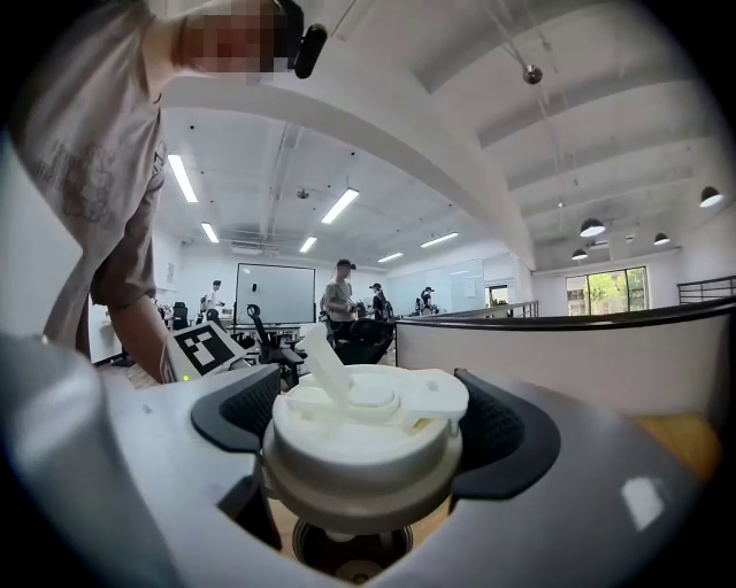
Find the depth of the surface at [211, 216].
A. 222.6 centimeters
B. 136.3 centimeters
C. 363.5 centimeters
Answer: C
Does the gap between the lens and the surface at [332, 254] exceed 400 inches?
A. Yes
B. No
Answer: B
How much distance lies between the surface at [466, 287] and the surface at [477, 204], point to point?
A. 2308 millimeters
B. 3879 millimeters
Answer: B
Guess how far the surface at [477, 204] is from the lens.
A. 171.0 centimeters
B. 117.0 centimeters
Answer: A
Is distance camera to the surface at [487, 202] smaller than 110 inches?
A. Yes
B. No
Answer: A
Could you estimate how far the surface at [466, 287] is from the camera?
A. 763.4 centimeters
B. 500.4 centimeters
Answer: B
